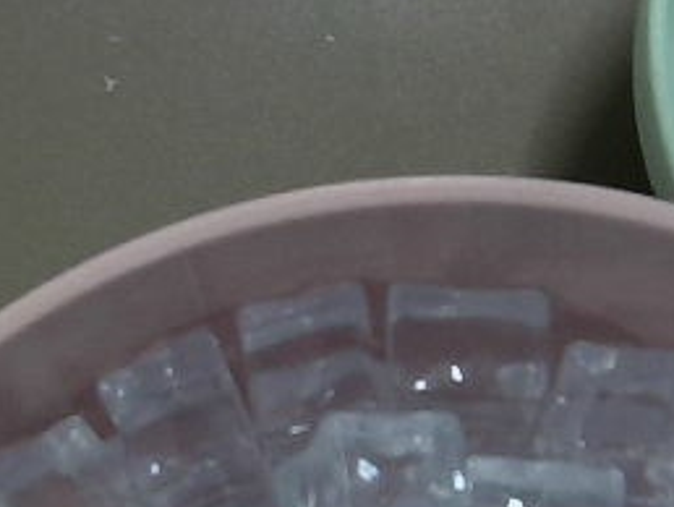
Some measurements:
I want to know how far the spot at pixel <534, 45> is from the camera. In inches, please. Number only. 10.0
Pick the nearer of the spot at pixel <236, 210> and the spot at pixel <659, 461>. spot at pixel <236, 210>
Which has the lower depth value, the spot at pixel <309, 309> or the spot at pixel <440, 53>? spot at pixel <309, 309>
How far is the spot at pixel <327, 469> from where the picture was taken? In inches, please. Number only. 7.1
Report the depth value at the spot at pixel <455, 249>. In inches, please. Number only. 6.5
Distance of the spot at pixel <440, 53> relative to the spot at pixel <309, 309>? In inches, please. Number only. 3.6
